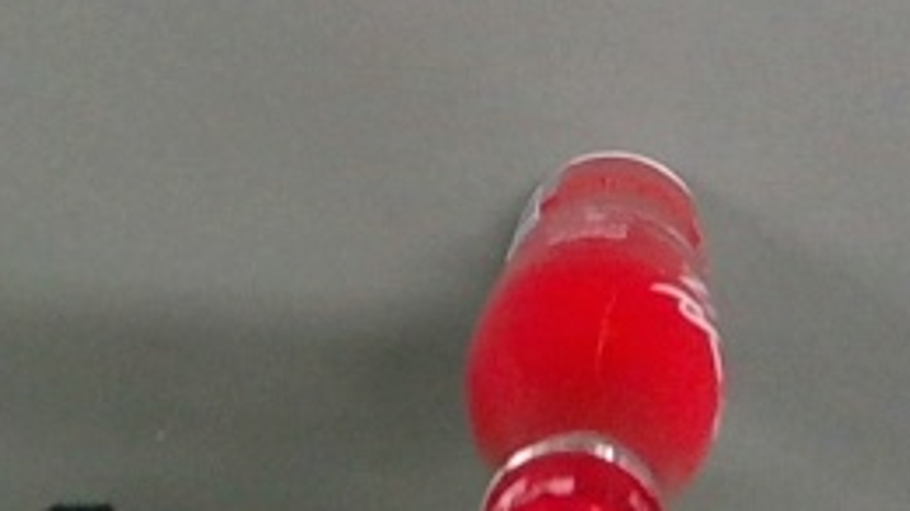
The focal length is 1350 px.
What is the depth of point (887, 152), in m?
0.378
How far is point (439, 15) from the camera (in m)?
0.375
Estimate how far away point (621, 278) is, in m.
0.265
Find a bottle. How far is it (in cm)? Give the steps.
Pixel: (596, 379)
Opposite edges: (470, 407), (719, 407)
Size in the image = 719 − 470 = 249 px
Physical size ≈ 4.7 cm
Distance from the camera = focal length × physical size / size in the image = 1350 × 4.7 / 249 = 25.5 cm
